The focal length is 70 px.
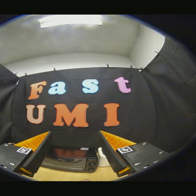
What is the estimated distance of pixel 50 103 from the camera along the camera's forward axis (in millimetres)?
639

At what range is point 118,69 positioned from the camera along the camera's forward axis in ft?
3.111

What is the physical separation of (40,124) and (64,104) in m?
0.360

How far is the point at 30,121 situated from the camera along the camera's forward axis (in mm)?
494

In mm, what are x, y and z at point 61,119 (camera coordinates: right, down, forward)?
(-369, 228, 651)

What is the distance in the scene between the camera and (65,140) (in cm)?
61.6

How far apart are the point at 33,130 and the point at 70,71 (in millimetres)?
867

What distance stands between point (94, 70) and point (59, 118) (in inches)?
28.75

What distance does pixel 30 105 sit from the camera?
1.752ft

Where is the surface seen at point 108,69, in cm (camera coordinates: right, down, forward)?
(17.7, -39.3, 93.6)

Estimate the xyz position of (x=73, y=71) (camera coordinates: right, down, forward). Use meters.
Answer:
(-0.291, -0.343, 0.836)

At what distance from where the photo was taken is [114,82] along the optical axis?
88.7 centimetres

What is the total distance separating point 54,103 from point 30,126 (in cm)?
43.3

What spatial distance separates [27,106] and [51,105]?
12.87 inches

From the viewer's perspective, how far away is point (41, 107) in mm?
590

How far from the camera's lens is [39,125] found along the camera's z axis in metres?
0.540

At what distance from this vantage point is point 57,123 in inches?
24.73

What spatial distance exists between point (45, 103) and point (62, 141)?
1.557 ft
